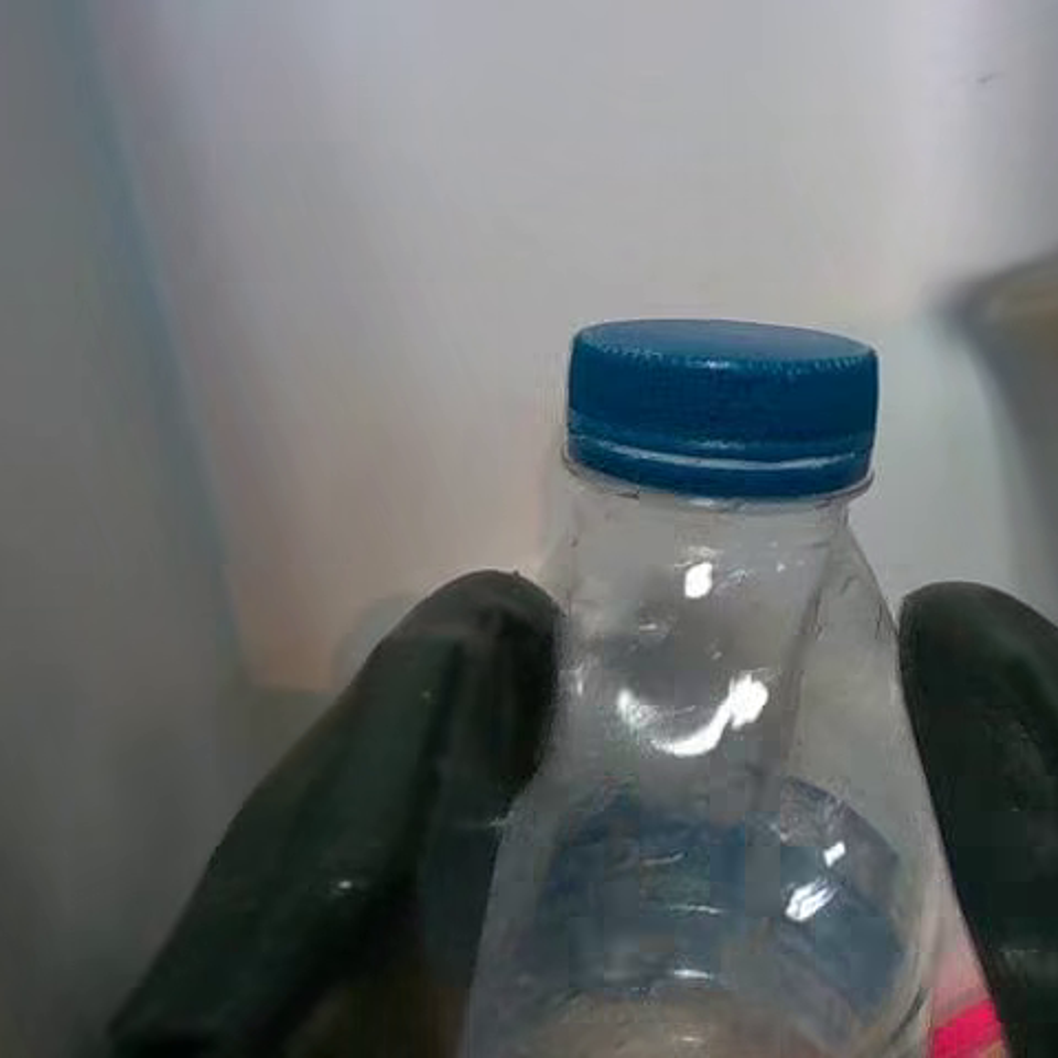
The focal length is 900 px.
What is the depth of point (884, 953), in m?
0.109
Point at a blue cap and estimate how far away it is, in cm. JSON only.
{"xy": [721, 402], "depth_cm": 8.1}
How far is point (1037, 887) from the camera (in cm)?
6.8
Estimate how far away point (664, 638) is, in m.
0.096
